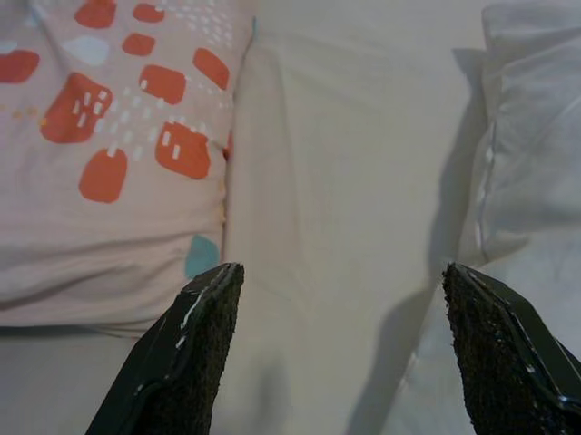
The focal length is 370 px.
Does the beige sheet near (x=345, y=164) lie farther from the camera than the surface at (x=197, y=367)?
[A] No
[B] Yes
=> B
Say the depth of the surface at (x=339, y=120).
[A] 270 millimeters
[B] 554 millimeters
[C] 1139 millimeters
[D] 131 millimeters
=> B
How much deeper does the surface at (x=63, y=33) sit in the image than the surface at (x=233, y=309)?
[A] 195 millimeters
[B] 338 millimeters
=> B
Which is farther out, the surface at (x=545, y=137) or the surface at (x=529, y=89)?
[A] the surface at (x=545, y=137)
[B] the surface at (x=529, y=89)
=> B
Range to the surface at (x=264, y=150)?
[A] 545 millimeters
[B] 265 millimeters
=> A
